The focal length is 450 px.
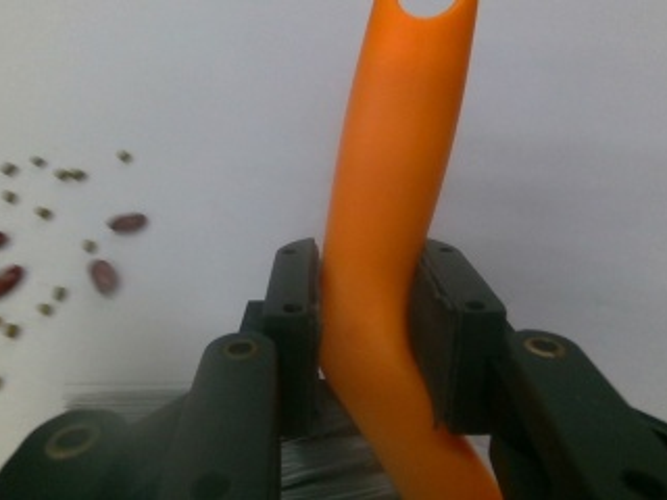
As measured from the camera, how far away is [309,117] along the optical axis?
197 mm

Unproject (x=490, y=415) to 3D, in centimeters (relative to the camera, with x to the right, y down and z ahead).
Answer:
(2.6, 2.7, 7.4)

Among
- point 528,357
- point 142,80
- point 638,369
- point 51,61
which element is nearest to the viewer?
point 528,357

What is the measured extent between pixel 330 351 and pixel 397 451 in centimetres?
2.2

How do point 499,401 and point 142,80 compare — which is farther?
point 142,80

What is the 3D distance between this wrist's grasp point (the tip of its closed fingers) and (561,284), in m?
0.07

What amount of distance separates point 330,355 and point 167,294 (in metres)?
0.09

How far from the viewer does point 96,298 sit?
0.17 metres

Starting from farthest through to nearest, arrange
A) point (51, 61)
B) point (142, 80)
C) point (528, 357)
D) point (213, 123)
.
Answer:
point (51, 61) → point (142, 80) → point (213, 123) → point (528, 357)

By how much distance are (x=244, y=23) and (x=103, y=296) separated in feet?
0.53

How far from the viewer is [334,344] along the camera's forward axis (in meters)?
0.09

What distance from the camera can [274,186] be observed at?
7.09 inches

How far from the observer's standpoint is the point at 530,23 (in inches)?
8.10

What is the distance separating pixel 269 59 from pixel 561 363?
0.20 m

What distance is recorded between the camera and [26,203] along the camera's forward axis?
0.20 meters

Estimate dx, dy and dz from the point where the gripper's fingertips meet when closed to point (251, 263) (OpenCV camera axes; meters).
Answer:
(-0.036, -0.001, 0.051)

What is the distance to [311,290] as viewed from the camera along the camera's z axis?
8.4 centimetres

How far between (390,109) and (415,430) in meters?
0.06

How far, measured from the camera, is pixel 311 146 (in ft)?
0.62

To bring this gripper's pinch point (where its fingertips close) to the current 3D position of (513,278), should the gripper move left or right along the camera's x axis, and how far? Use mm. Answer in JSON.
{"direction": "right", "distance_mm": 52}

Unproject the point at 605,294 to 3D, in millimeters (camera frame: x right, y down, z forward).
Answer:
(83, 14, 139)

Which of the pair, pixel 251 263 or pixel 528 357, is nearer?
pixel 528 357

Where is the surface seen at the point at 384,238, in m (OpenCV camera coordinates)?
(0.009, -0.002, 0.085)

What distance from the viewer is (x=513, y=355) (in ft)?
0.22

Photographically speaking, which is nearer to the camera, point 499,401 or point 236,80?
point 499,401

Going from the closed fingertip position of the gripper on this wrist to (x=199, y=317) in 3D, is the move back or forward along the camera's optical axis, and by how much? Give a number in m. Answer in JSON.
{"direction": "forward", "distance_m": 0.043}

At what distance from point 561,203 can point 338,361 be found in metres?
0.11
